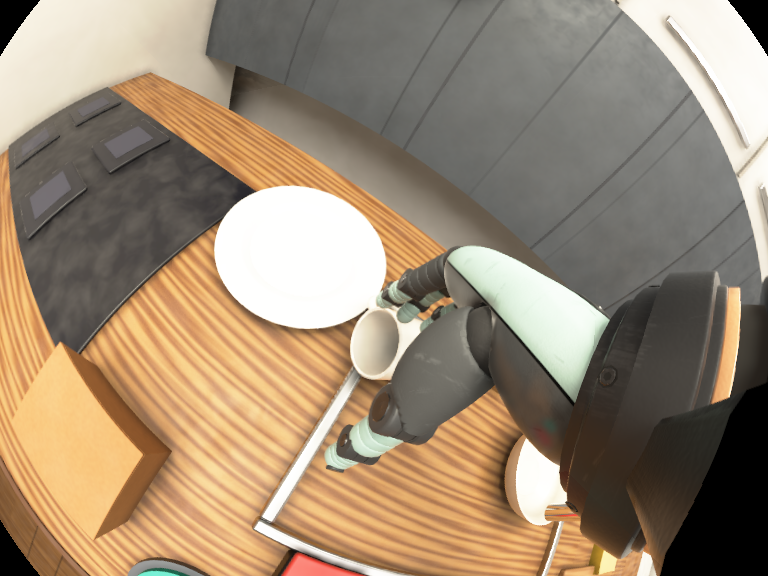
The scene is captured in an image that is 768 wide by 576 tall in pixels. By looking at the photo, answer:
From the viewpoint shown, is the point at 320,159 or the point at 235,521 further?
the point at 320,159

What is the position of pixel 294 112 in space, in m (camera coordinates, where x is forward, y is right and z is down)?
(1.052, -0.426, -0.836)

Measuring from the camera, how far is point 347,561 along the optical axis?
7.23 inches

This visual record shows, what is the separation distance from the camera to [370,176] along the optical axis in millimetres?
1148

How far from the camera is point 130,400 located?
0.187 meters

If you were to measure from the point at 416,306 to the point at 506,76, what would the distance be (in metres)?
0.604

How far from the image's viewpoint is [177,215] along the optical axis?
31.5 centimetres

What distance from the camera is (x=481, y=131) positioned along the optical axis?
0.558 m

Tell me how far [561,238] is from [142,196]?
3.124ft

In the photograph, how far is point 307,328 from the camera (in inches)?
12.40

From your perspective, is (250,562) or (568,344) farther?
(250,562)

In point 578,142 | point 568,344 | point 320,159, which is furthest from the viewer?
point 320,159

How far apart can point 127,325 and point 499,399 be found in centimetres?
55.8

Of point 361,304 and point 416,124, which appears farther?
point 416,124

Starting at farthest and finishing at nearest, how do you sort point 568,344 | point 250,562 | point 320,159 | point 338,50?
point 320,159 > point 338,50 > point 250,562 > point 568,344

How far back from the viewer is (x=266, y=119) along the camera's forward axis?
113.0 cm

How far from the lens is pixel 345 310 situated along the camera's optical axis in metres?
0.352

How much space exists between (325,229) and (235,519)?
0.422m

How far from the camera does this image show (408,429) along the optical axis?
8.6 cm

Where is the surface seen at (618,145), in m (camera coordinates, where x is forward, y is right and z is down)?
(0.402, 0.553, -0.336)

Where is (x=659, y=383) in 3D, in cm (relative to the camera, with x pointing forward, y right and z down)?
(2.2, 3.9, 1.3)

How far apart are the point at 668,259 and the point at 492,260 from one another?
88.6 centimetres

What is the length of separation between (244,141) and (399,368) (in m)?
0.590
